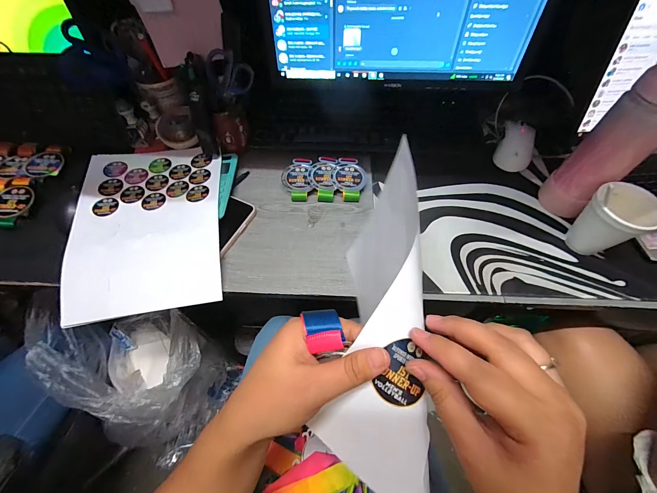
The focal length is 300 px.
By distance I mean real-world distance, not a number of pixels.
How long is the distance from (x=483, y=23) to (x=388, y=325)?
50.5 cm

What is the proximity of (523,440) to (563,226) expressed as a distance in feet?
1.429

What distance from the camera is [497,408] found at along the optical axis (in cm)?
16.1

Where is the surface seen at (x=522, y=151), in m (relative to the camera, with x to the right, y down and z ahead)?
(0.337, -0.164, 0.517)

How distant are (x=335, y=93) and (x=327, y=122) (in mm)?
51

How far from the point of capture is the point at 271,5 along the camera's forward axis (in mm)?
456

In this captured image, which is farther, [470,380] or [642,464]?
[642,464]

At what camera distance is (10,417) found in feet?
1.565

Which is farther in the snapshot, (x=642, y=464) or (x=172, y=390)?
(x=172, y=390)

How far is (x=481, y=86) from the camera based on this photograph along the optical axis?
523 mm

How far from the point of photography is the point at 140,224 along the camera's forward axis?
0.445m

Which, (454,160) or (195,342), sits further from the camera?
(454,160)

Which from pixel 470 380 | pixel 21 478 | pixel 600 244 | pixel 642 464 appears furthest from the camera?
pixel 21 478

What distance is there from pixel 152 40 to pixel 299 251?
0.418 metres

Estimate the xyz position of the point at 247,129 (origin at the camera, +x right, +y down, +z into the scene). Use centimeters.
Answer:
(-14.5, -20.9, 53.0)

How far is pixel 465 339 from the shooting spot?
0.190 m

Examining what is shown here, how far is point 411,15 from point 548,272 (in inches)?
17.13

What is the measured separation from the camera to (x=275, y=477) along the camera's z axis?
1.266ft

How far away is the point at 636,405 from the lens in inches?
17.79

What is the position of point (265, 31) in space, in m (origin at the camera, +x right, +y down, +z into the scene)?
(-0.101, -0.347, 0.480)

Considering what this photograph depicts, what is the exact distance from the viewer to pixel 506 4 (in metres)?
0.435

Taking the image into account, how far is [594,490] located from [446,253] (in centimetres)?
48.6

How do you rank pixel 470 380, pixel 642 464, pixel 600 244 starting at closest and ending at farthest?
pixel 470 380
pixel 642 464
pixel 600 244
